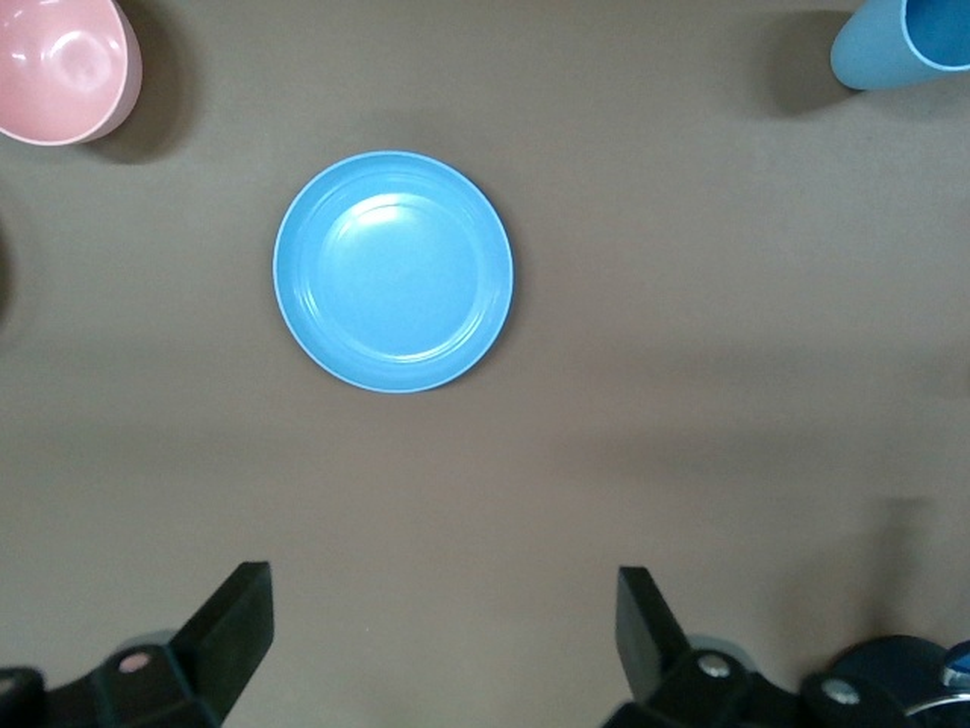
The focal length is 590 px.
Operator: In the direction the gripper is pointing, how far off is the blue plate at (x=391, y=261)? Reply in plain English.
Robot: Measured along the approach axis, the fingertips are short of the blue plate at (x=391, y=261) by 13.9 inches.
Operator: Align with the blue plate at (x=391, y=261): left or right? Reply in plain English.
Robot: In the photo, the blue plate at (x=391, y=261) is found to the left of the gripper.
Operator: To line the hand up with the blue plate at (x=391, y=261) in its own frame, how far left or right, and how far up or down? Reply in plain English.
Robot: The in-plane displacement from the gripper axis to the blue plate at (x=391, y=261) amounts to 2.7 inches to the left and 4.3 inches up.
